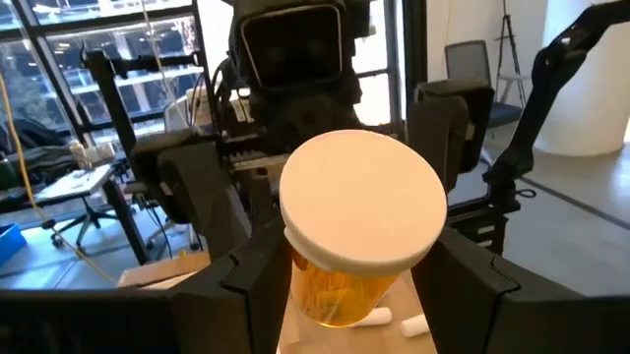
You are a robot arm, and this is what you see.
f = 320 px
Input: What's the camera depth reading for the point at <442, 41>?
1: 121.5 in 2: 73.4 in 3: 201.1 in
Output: 1: 121.5 in
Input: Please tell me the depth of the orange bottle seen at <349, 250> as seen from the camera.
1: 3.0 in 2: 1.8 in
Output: 1: 3.0 in
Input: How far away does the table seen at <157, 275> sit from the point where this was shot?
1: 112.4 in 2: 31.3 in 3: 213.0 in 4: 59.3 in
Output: 2: 31.3 in
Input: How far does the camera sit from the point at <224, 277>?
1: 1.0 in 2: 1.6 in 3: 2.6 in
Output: 3: 2.6 in
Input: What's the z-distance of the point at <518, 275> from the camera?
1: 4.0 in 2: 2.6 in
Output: 2: 2.6 in
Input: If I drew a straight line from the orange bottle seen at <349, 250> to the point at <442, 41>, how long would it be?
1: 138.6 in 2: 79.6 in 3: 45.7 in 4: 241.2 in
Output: 1: 138.6 in
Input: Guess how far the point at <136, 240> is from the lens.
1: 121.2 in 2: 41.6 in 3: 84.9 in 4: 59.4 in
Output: 3: 84.9 in
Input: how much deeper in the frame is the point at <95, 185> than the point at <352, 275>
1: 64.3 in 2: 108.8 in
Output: 1: 64.3 in
